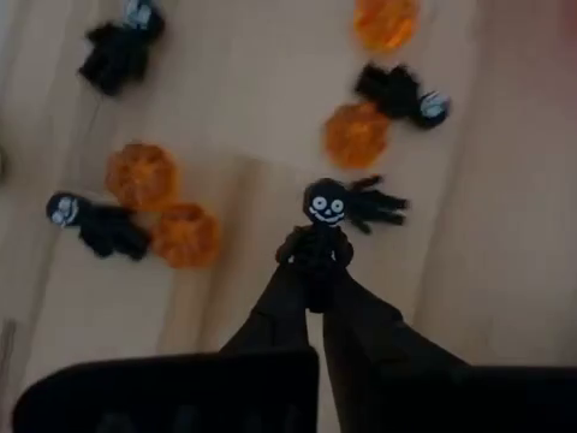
The estimated depth of the spot at pixel column 167, row 40 from the camera is 141 mm.
The spot at pixel column 167, row 40 lies at a distance from the spot at pixel column 54, row 300 of about 101 mm.
In camera coordinates, the spot at pixel column 54, row 300 has a depth of 140 mm.
By my estimate, the spot at pixel column 72, row 21 is 139 mm from the camera.
The spot at pixel column 243, row 124 is at a depth of 144 mm.
The spot at pixel column 39, row 343 is at a depth of 139 mm.
